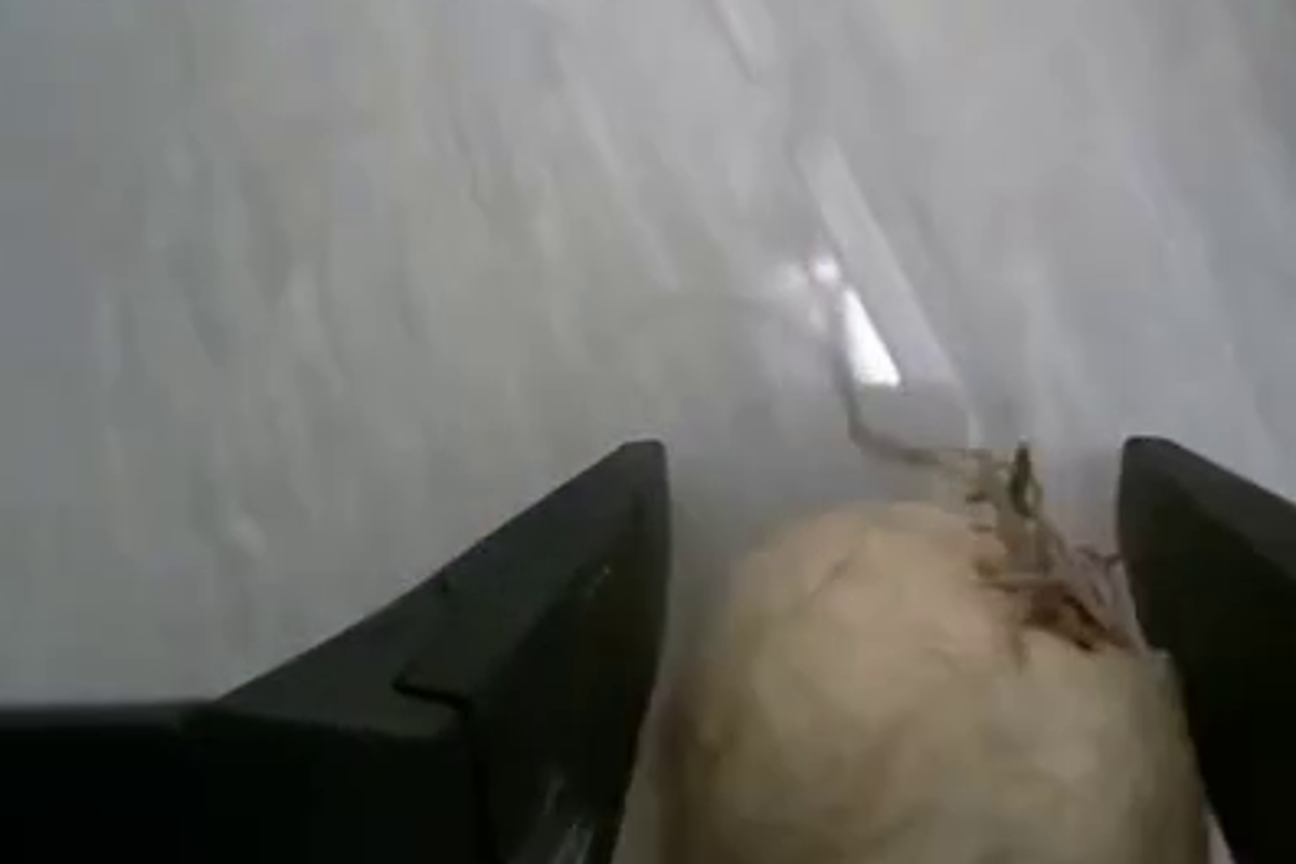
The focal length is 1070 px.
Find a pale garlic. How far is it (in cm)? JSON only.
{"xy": [908, 715], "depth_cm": 8.7}
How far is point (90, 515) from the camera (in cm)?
12.3
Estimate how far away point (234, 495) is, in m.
0.122
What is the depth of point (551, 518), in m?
0.086
